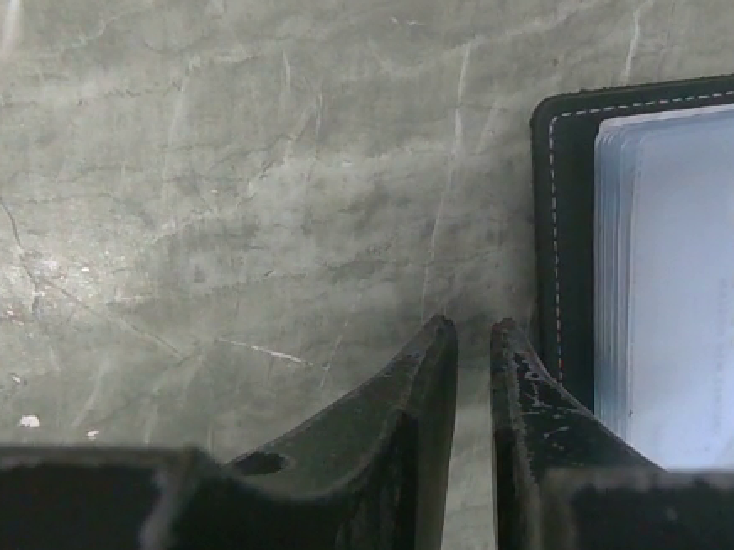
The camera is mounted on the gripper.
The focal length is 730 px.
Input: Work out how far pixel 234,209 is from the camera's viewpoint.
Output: 140mm
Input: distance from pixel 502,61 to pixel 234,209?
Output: 57mm
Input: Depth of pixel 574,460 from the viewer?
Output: 76mm
